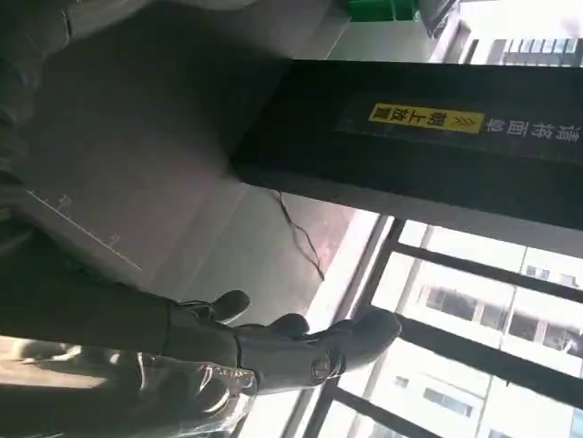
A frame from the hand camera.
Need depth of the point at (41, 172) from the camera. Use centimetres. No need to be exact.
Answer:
23 cm
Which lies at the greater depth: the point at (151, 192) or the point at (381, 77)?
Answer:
The point at (381, 77)
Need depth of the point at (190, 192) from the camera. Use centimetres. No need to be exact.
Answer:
35 cm
